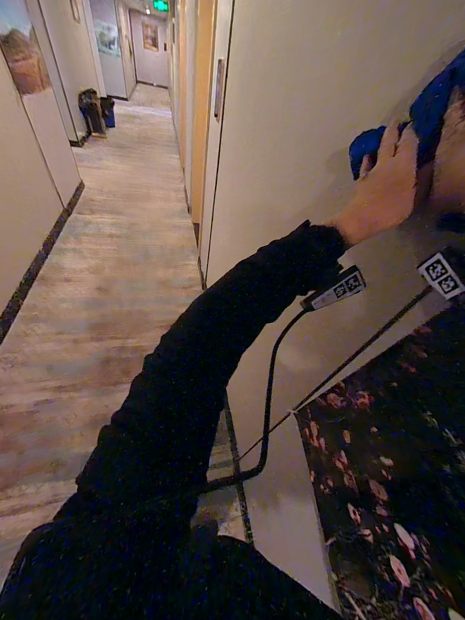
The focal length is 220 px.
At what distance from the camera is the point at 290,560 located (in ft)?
1.461

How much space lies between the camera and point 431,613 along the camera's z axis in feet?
0.900

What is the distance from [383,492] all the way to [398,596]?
0.134 metres

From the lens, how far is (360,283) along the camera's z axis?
0.818ft

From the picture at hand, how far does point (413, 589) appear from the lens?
0.295 metres

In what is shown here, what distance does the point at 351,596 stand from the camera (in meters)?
0.375

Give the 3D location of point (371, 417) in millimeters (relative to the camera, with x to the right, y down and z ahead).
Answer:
(225, 174, 353)

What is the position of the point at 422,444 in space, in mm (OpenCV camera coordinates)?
(243, 173, 280)

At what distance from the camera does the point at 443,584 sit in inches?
10.20

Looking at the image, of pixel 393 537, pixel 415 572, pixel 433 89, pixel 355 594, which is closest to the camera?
pixel 433 89

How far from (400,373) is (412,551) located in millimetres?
239

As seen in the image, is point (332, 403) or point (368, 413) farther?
point (332, 403)

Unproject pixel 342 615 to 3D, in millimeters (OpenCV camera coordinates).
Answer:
(189, 522, 372)

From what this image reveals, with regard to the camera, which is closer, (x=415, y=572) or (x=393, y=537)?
(x=415, y=572)

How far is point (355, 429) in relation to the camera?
0.388 meters

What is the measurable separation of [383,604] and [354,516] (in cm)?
10.2

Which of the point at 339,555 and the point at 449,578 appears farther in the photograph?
the point at 339,555

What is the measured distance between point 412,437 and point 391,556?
202mm

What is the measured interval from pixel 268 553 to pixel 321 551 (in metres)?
0.110

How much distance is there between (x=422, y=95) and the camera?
251 millimetres

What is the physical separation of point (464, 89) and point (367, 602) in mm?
703

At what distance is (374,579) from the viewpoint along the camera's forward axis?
35.0cm

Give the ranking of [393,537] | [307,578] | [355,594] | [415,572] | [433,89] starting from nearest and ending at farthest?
[433,89]
[415,572]
[393,537]
[355,594]
[307,578]
